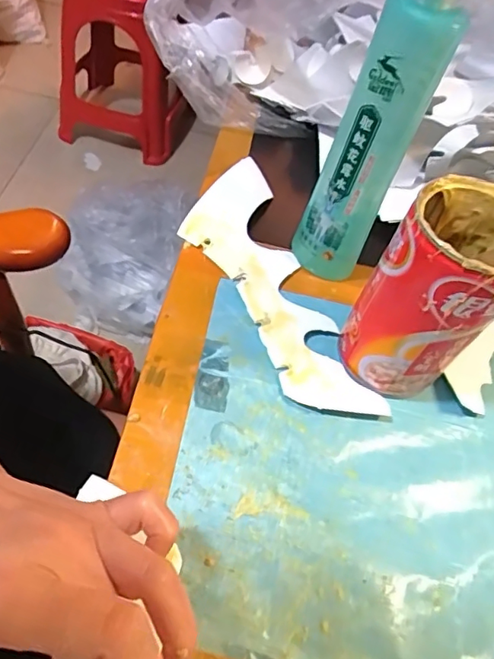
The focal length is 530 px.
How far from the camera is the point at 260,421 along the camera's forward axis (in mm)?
308

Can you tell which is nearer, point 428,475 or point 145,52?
point 428,475

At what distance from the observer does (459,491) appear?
301 millimetres

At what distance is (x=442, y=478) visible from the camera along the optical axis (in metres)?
0.30

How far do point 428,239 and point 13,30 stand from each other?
179.9 cm

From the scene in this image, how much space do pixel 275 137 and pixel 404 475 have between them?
1.005ft

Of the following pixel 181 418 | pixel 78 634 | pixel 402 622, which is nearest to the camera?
pixel 78 634

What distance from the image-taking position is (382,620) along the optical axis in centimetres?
25.5

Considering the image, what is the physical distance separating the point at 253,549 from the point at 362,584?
0.06 m

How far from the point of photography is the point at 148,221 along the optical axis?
1.16 metres

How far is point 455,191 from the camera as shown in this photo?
27.0 centimetres

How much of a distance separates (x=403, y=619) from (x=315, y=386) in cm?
12.6

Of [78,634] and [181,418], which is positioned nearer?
[78,634]

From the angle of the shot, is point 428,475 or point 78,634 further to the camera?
point 428,475

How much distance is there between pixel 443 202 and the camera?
0.918ft

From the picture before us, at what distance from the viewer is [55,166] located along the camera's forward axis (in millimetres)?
1483

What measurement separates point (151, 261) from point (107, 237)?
4.43 inches

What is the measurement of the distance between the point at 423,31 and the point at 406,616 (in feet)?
0.91

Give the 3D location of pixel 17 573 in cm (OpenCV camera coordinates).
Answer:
(-7.8, 8.2, 17.4)

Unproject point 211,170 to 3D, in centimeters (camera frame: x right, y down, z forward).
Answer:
(-3.4, -14.9, 48.6)

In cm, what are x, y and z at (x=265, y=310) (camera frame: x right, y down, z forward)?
(1.1, -1.3, 35.1)

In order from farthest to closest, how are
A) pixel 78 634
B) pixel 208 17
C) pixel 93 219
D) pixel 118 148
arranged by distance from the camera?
pixel 118 148 > pixel 93 219 > pixel 208 17 > pixel 78 634

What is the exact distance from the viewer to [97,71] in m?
1.58
